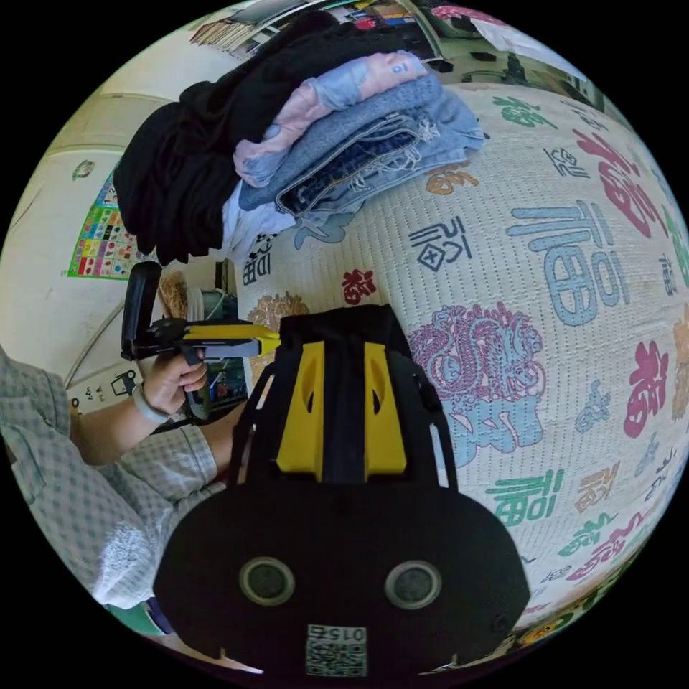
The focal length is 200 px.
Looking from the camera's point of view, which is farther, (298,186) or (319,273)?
(319,273)

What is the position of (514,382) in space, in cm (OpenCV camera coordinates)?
(17.3, 3.3, 15.9)

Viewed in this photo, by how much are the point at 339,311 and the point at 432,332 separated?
0.388 feet

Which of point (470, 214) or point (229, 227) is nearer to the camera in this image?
point (470, 214)

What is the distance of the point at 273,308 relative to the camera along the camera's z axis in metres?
0.336

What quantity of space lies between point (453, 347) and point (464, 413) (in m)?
0.074

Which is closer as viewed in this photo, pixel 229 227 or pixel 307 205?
pixel 307 205

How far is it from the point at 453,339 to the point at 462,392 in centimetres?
5.6

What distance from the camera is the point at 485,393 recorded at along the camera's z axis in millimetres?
176

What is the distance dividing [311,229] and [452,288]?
23.1cm

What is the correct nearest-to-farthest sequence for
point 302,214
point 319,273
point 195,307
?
point 302,214 < point 319,273 < point 195,307

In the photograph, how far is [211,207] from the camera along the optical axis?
7.59 inches

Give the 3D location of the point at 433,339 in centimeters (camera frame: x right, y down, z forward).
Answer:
(9.6, -1.1, 20.5)

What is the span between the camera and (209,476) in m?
0.378

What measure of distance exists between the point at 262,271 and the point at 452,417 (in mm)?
382

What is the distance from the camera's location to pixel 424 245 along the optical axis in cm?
20.0

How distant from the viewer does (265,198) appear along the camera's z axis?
0.613 feet

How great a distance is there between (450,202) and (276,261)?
0.285m

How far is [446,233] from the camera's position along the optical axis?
0.607ft

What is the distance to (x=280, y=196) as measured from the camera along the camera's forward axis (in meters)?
0.183

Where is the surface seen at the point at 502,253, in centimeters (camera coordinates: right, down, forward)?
(16.3, -9.9, 15.6)

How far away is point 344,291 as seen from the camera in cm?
26.2

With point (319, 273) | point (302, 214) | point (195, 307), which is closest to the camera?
point (302, 214)
